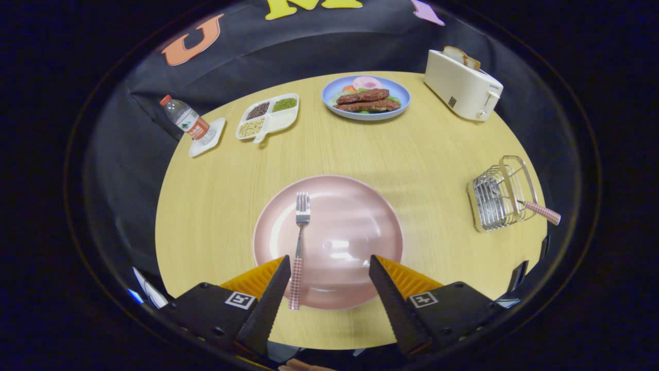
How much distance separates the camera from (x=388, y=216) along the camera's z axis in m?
0.21

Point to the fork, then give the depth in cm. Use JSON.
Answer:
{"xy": [300, 242], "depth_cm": 22.0}

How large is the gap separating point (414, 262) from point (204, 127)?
0.56 metres

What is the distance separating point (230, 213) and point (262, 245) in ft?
0.37

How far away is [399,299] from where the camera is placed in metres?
0.07

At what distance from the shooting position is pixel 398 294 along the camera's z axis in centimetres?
7.5

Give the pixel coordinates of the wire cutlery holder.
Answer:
(497,196)

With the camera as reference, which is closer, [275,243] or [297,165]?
[275,243]

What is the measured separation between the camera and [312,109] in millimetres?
349

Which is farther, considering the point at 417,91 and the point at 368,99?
the point at 417,91

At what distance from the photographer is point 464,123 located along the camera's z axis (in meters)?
0.28

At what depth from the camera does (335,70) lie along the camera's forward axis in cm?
49.3

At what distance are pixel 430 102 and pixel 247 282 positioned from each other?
520 millimetres

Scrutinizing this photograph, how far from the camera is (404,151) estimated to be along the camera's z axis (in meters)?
0.27

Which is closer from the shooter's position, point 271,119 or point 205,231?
point 205,231

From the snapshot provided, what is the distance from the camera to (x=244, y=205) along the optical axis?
0.876 ft

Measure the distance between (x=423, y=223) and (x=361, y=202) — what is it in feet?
0.34

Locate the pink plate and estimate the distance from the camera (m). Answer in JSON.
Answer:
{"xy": [355, 226], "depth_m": 0.223}

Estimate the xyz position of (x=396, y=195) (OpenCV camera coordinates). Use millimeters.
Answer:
(95, 10, 243)

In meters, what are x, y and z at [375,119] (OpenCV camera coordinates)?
(0.081, -0.155, 0.291)
